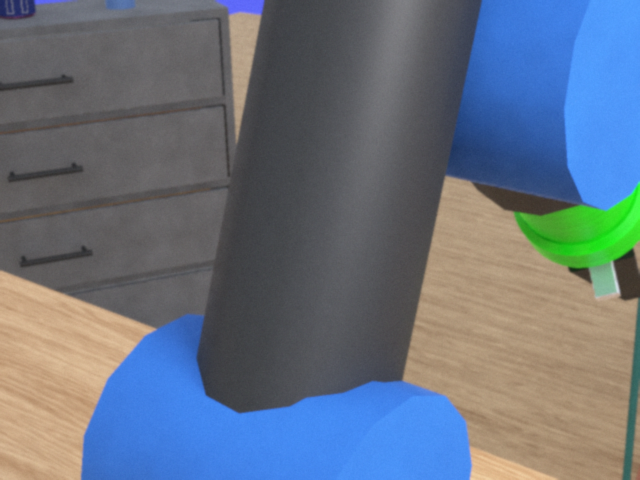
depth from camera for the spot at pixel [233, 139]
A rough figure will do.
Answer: 81 inches
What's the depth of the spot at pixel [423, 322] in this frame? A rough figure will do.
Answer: 102 inches
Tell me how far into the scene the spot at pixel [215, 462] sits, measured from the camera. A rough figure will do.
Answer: 15 inches
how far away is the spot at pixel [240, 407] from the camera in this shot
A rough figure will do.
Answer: 15 inches
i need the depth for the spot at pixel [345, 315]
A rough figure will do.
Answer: 15 inches
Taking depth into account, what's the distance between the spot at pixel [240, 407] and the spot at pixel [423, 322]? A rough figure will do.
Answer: 88 inches
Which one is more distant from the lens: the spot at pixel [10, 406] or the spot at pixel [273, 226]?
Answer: the spot at pixel [10, 406]
